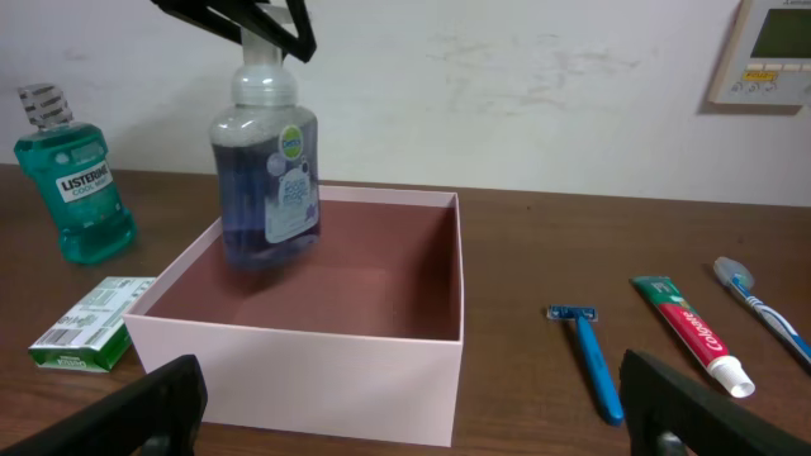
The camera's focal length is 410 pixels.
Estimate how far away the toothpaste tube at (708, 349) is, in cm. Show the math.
Actual size ≈ 13.9 cm
Opposite edges: (646, 276), (748, 395)
Apparent size = √((748 - 646)² + (395 - 276)²) = 157 px
Depth = focal length × actual size / apparent size = 410 × 13.9 / 157 = 36.3 cm
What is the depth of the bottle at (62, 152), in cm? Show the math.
Actual size ≈ 17.8 cm
Opposite edges: (31, 85), (111, 255)
Apparent size = √((111 - 31)² + (255 - 85)²) = 188 px
Depth = focal length × actual size / apparent size = 410 × 17.8 / 188 = 38.8 cm
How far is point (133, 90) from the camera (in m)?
0.609
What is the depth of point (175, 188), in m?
0.613
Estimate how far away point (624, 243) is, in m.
0.490
